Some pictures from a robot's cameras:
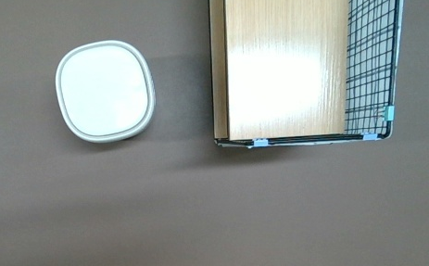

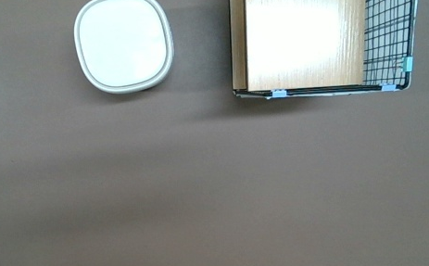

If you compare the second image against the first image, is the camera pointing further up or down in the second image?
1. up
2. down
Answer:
2. down
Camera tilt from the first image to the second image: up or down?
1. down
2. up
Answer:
1. down
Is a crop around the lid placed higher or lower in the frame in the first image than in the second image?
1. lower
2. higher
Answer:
1. lower
